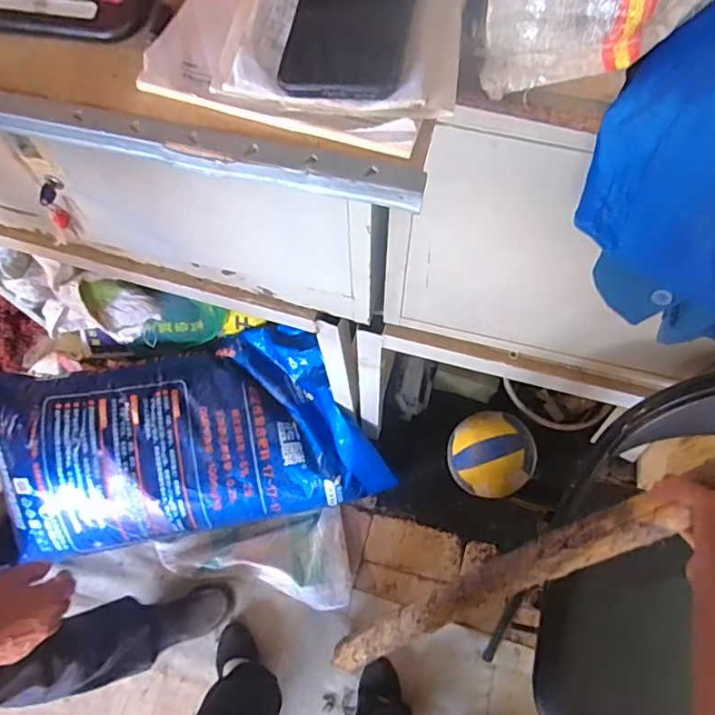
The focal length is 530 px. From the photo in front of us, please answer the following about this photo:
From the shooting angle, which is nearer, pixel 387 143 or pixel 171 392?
pixel 387 143

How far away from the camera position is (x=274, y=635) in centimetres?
117.2

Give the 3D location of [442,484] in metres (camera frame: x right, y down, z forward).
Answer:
(0.208, 0.311, 1.268)

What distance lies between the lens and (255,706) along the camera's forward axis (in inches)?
41.57

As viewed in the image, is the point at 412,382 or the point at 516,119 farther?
the point at 412,382

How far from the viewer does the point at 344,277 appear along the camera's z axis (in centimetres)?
68.0

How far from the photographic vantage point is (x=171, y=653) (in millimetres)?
1162

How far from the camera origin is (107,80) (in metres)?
0.365

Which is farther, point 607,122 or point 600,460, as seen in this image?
point 600,460

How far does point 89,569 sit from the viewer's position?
4.066 ft

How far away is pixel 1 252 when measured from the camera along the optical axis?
1005 mm

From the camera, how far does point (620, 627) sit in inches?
30.21

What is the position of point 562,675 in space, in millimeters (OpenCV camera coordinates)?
(318, 494, 799)

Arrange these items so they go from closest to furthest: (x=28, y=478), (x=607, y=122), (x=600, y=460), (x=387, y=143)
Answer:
(x=387, y=143)
(x=607, y=122)
(x=600, y=460)
(x=28, y=478)

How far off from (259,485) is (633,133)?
0.964 metres

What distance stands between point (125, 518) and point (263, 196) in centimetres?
82.3

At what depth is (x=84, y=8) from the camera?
0.371m

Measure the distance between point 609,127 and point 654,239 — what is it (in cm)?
9.1

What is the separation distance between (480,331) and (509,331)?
39mm

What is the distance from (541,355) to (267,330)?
65.0 cm

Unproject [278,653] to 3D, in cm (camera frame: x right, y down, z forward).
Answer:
(-17.5, 65.8, 115.4)

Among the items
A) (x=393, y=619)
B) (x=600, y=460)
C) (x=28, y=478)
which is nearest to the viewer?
(x=600, y=460)

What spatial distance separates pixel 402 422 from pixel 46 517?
80.7 centimetres
